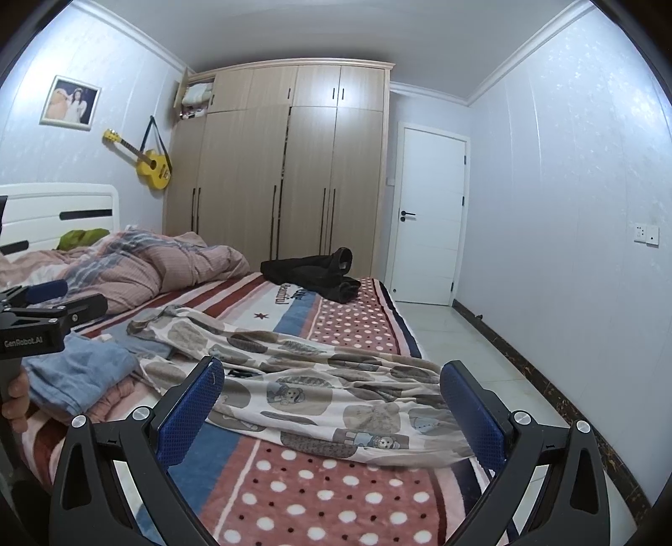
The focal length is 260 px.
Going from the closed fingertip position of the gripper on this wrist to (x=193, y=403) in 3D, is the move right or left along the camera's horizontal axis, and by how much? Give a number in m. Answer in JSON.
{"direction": "left", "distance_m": 0.054}

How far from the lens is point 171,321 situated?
0.579 m

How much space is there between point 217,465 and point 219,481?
0.030m

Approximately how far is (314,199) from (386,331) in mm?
1615

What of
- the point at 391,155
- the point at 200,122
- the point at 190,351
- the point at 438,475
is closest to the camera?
the point at 438,475

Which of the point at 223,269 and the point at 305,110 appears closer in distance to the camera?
the point at 223,269

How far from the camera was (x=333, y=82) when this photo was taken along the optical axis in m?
1.810

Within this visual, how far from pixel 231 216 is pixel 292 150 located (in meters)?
0.801

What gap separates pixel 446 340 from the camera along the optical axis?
192.5 cm

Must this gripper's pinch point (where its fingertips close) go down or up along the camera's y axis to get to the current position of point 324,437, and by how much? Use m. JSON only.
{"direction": "down", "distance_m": 0.181}

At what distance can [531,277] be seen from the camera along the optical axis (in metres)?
1.434

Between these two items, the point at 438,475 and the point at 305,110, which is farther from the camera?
the point at 305,110

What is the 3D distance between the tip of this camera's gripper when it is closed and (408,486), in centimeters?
27.1

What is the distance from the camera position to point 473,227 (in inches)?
95.47

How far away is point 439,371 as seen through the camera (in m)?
0.518

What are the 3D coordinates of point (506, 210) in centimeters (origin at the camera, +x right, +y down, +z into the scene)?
(150.7, -65.0, 176.9)

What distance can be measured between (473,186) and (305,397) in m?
2.845

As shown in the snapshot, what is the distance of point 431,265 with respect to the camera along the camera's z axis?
2760 millimetres

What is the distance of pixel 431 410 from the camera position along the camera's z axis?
1.297ft

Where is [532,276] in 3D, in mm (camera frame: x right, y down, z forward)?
(1441, -69, 1428)

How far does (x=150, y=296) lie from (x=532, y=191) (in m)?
2.412

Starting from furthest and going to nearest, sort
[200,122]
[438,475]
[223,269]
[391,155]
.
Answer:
[391,155], [200,122], [223,269], [438,475]

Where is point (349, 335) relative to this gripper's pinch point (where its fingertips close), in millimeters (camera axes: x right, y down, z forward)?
(55, 106, 608)

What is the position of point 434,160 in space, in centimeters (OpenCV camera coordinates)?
(115.6, -139.7, 245.7)

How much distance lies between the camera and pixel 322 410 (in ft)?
1.329

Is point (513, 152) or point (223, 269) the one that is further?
point (513, 152)

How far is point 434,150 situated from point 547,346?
2.282 meters
